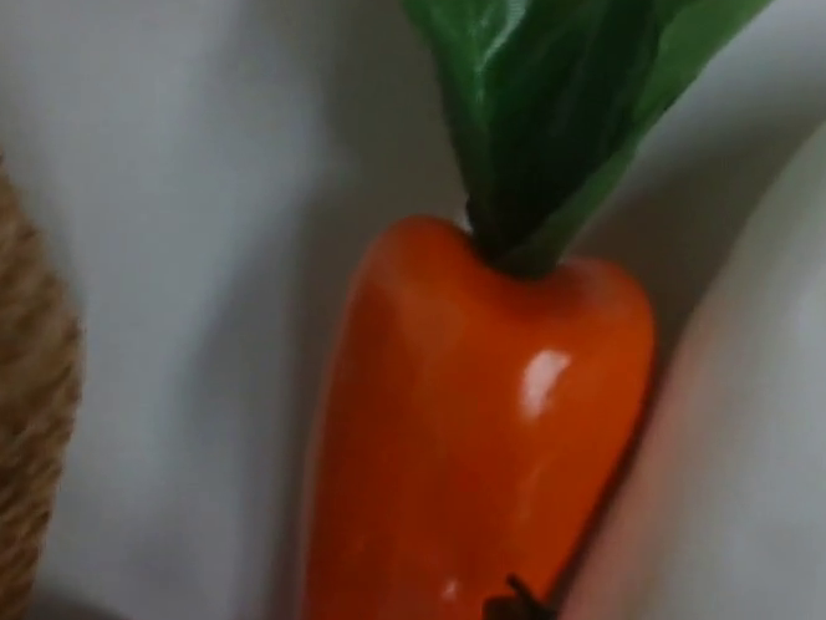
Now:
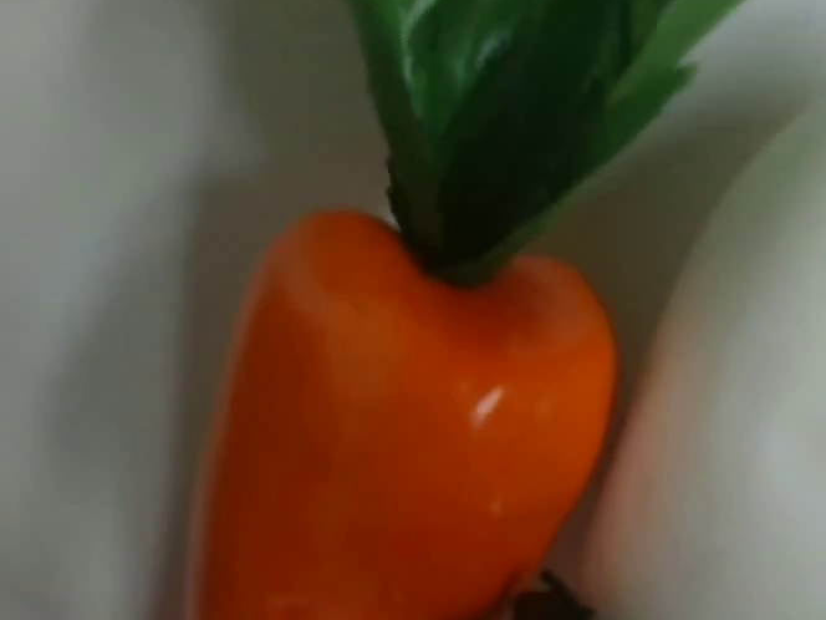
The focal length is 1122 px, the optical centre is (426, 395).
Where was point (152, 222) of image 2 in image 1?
[267, 238]
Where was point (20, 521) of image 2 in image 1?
[154, 506]
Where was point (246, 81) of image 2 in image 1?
[346, 113]
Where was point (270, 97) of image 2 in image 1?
[366, 126]
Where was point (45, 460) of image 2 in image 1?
[176, 451]
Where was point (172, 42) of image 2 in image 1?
[283, 84]
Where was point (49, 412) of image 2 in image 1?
[179, 409]
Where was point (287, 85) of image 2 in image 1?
[381, 115]
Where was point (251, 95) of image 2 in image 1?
[351, 125]
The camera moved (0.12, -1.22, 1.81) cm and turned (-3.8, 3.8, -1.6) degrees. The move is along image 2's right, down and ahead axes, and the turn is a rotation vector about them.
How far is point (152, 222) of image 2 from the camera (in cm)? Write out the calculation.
Match in image 1: (267, 238)
Lens distortion: small
Corrected for the turn = (267, 238) rotated by (3.8, -3.8, 1.6) degrees = (194, 153)
Disparity in y = 153 - 222 = -69 px
Pixels from centre = 153 - 395 = -242 px
Depth = (focal length × move down - pixels from centre × move ahead) / disparity = (1122 × (-1.22) - (-242) × 1.81) / (-69) = (-1368.84 - (-438.02)) / (-69) = -930.82 / (-69) = 13.5 cm
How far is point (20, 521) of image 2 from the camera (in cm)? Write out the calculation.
Match in image 1: (154, 506)
Lens distortion: small
Corrected for the turn = (154, 506) rotated by (3.8, -3.8, 1.6) degrees = (73, 424)
Disparity in y = 424 - 521 = -97 px
Pixels from centre = 424 - 395 = 29 px
Depth = (focal length × move down - pixels from centre × move ahead) / disparity = (1122 × (-1.22) - 29 × 1.81) / (-97) = (-1368.84 - 52.49) / (-97) = -1421.33 / (-97) = 14.7 cm
